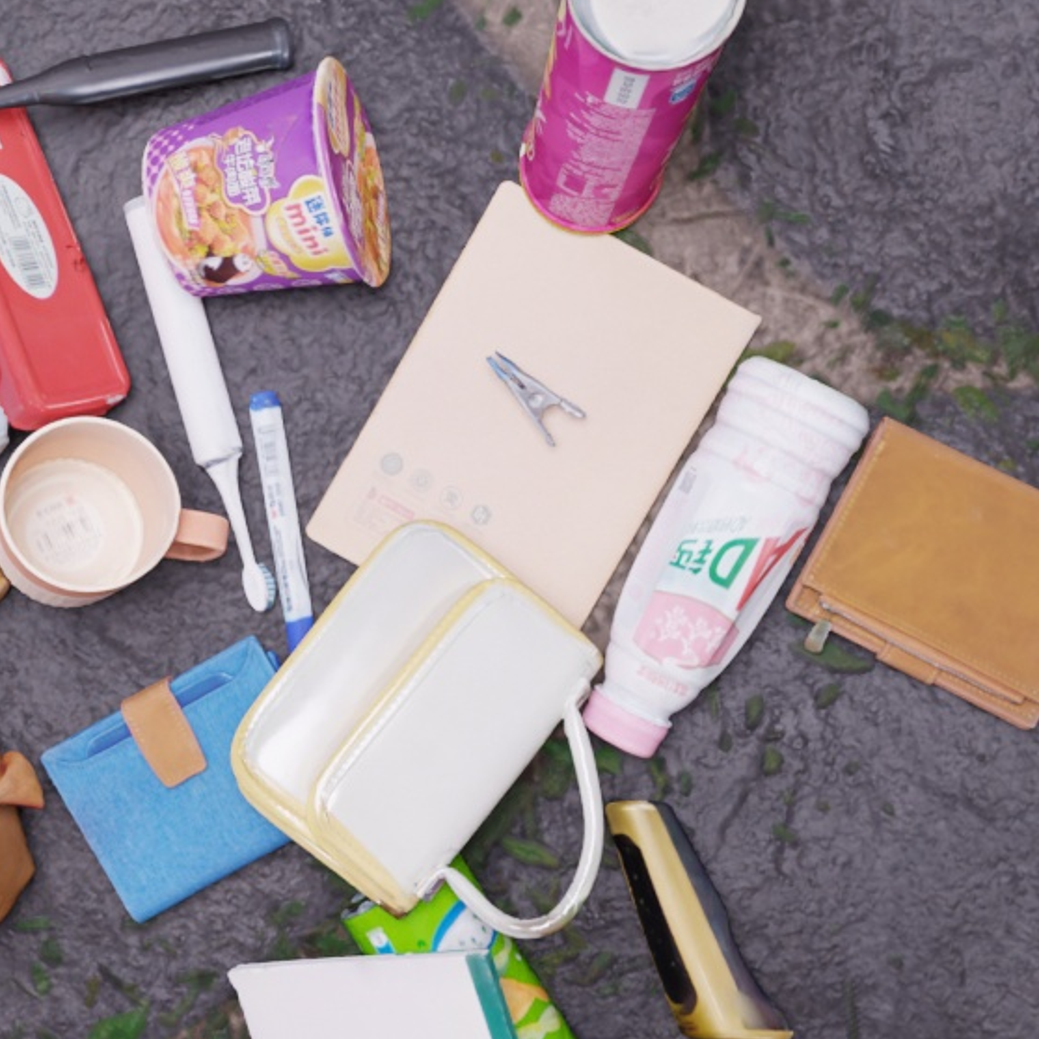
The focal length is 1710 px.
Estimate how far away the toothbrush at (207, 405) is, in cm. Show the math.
Edge pixels: (141, 195), (262, 612)
Physical size parallel to the image plane ≈ 22.3 cm
Apparent size = √((262 − 141)² + (612 − 195)²) = 434 px
Distance from the camera = focal length × physical size ÷ apparent size = 1710 × 22.3 ÷ 434 = 87.9 cm
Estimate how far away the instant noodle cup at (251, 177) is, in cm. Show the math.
Edge pixels: (141, 177), (384, 177)
Physical size parallel to the image plane ≈ 11.9 cm
Apparent size = 384 − 141 = 243 px
Distance from the camera = focal length × physical size ÷ apparent size = 1710 × 11.9 ÷ 243 = 83.7 cm
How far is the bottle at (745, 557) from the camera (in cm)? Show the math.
Edge pixels: (813, 377), (611, 744)
Physical size parallel to the image plane ≈ 20.2 cm
Apparent size = √((813 − 611)² + (744 − 377)²) = 419 px
Distance from the camera = focal length × physical size ÷ apparent size = 1710 × 20.2 ÷ 419 = 82.4 cm
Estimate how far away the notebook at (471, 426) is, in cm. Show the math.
Edge pixels: (526, 197), (328, 553)
Physical size parallel to the image plane ≈ 20.6 cm
Apparent size = √((526 − 328)² + (553 − 197)²) = 407 px
Distance from the camera = focal length × physical size ÷ apparent size = 1710 × 20.6 ÷ 407 = 86.6 cm
